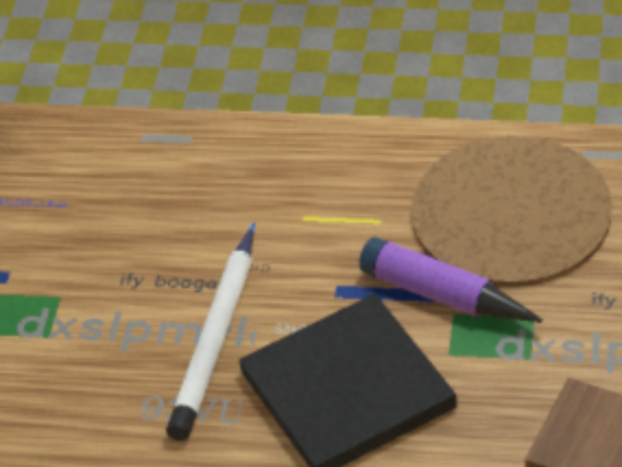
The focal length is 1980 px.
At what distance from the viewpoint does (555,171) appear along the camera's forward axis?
947mm

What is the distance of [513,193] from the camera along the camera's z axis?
94.0cm

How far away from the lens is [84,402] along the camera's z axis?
882mm

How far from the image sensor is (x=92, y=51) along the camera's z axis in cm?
232.6

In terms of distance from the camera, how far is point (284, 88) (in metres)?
2.255
